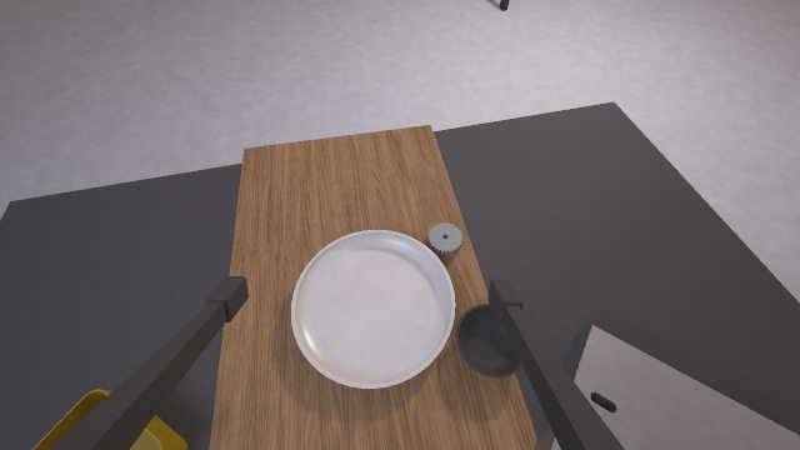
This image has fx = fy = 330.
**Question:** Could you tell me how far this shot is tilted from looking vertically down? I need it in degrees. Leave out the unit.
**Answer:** 33

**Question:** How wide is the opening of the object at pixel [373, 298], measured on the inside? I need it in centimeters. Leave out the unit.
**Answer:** 18.3

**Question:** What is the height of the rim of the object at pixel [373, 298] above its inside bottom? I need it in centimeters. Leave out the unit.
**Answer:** 1.4

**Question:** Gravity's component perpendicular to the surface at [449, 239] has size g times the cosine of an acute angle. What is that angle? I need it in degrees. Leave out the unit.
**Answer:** 4

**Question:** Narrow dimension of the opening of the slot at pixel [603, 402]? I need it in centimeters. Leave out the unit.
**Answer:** 0.9

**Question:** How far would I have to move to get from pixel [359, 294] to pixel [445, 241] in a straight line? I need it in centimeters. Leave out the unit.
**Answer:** 12.9

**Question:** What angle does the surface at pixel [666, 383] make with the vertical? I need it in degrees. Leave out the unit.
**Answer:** 90

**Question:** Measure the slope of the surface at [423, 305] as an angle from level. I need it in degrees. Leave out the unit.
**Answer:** 0

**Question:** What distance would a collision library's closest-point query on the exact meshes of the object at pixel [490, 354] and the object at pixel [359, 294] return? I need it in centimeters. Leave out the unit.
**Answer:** 0.6

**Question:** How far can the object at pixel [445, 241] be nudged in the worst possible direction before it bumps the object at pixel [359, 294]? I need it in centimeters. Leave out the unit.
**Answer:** 0.8

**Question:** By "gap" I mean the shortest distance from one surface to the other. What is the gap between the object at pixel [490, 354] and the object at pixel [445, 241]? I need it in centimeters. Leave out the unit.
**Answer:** 7.8

